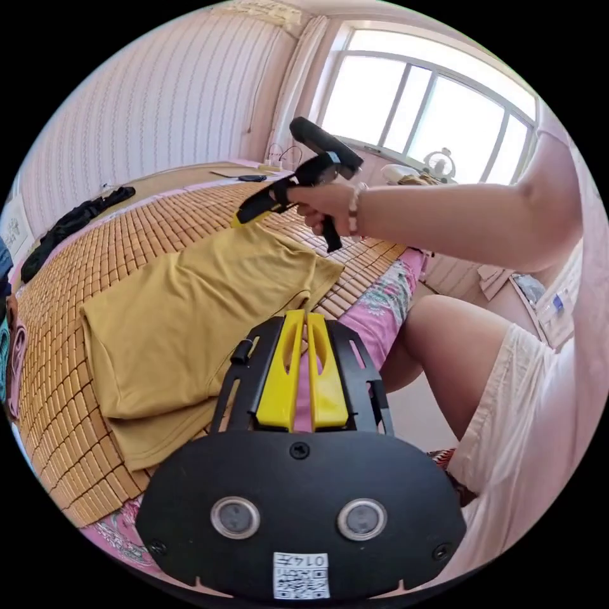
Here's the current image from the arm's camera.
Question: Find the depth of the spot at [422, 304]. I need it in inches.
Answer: The camera is 16.1 in from the spot at [422, 304].

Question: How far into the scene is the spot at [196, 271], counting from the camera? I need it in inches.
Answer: Depth: 12.1 in.

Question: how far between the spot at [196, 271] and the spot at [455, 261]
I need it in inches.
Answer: It comes to 75.6 in.

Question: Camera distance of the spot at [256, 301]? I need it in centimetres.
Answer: Roughly 28.9 cm.

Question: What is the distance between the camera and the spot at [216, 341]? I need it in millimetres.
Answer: The depth is 229 mm.

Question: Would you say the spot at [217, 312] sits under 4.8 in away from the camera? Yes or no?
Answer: No

